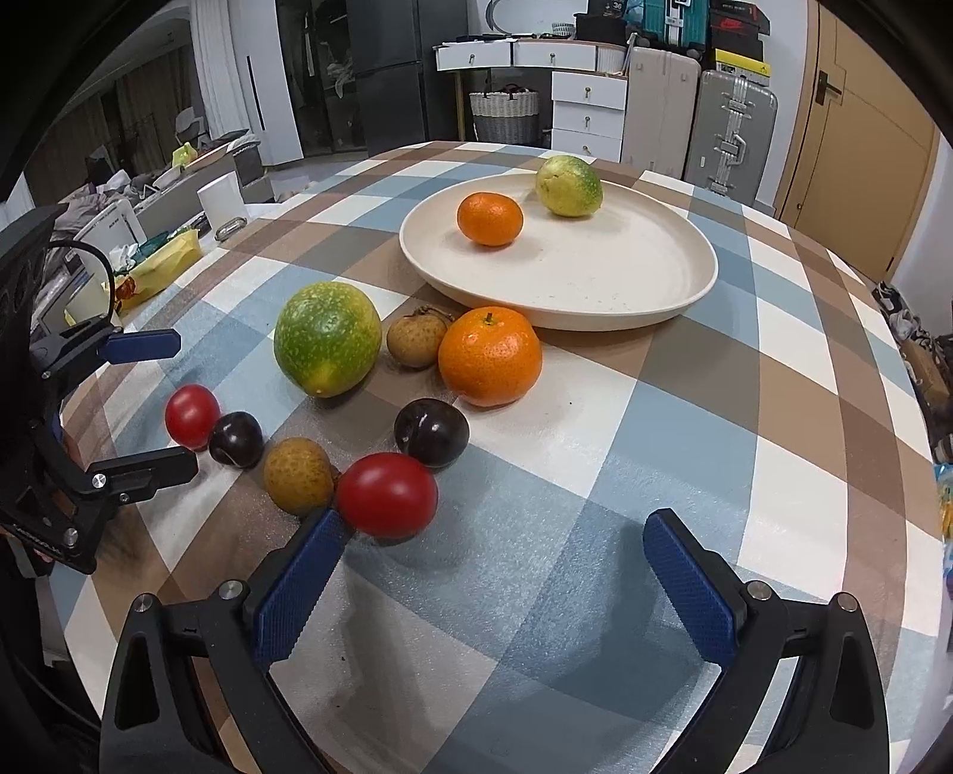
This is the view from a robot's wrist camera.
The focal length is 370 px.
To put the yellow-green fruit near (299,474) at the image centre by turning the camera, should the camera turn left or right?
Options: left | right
left
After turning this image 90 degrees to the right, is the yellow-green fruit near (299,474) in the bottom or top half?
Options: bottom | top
top
